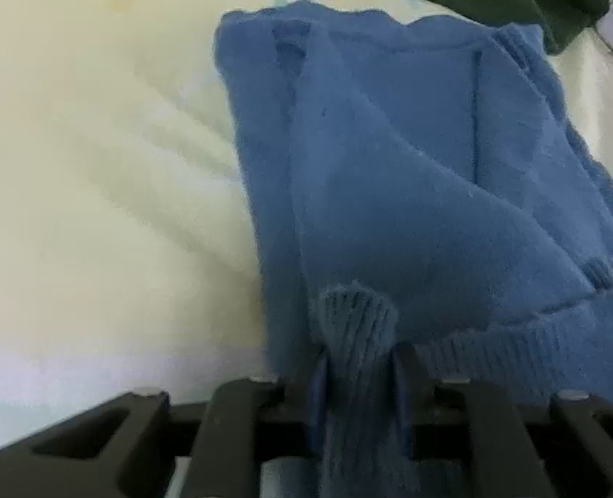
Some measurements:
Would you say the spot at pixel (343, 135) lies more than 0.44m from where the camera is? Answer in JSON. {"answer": false}
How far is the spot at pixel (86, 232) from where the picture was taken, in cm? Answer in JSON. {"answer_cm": 21.0}
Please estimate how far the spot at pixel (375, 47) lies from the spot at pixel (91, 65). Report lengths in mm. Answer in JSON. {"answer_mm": 162}
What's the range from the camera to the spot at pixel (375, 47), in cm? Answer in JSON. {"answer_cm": 29.5}
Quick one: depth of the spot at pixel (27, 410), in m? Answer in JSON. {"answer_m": 0.166}
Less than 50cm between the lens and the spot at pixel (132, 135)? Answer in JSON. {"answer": true}
